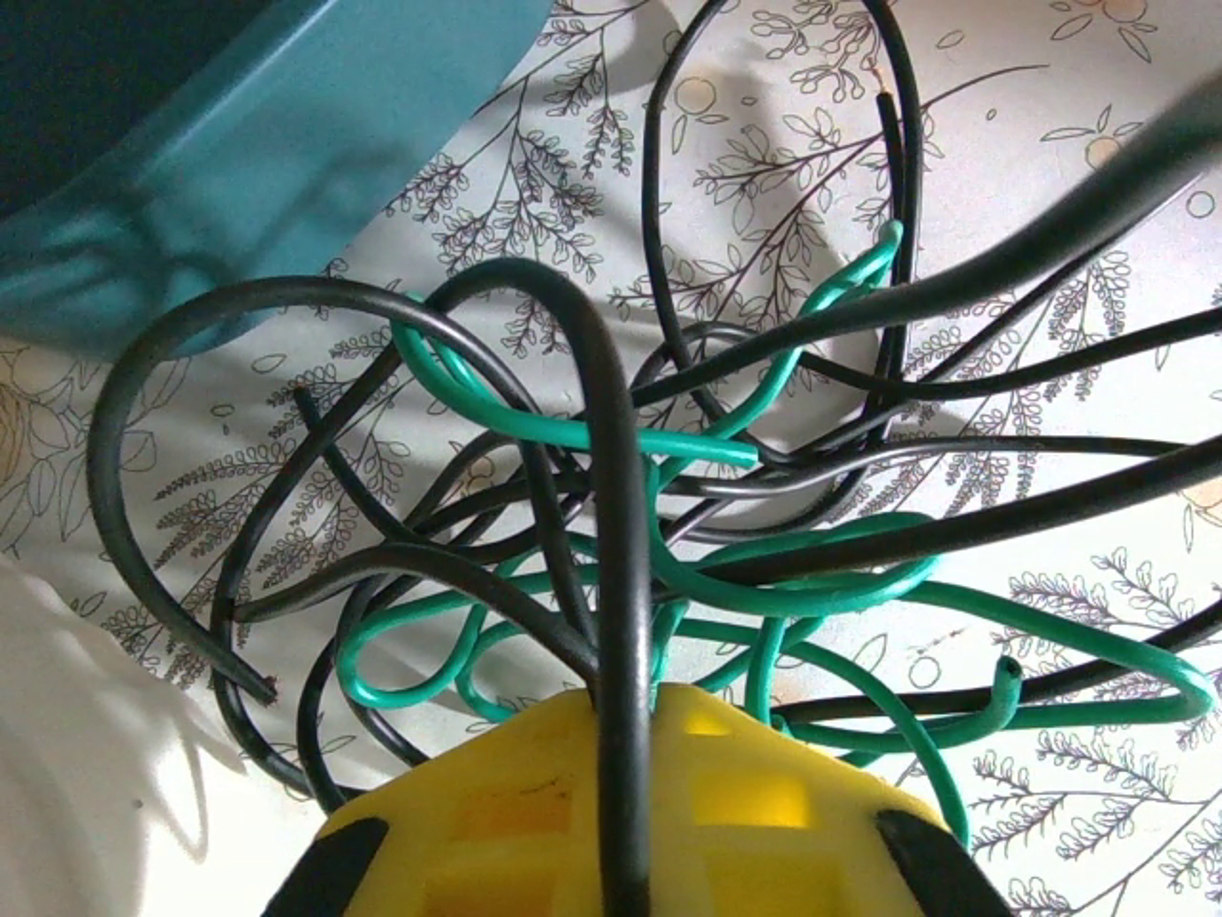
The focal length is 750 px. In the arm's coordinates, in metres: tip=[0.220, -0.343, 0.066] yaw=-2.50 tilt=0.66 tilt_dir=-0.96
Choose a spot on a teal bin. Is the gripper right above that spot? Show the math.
Teal bin: at (197, 148)
Spot straight below the gripper: (631, 731)
Error right in the picture: about -0.057 m
Error up in the picture: about 0.075 m
Picture right, in the arm's axes = (cos(yaw), sin(yaw)) = (cos(-2.50), sin(-2.50)) = (-0.801, -0.598)
Picture up, in the arm's axes = (-sin(yaw), cos(yaw)) = (0.598, -0.801)
Move = error right * picture right + error up * picture up = -0.057 * (-0.801, -0.598) + 0.075 * (0.598, -0.801) = (0.091, -0.026) m
Goal = tip + move = (0.220, -0.343) + (0.091, -0.026) = (0.311, -0.369) m
Distance to move = sqrt(0.091^2 + (-0.026)^2) = 0.095 m
Lined up (within 0.02 m)? 0.095 >= 0.02, so no
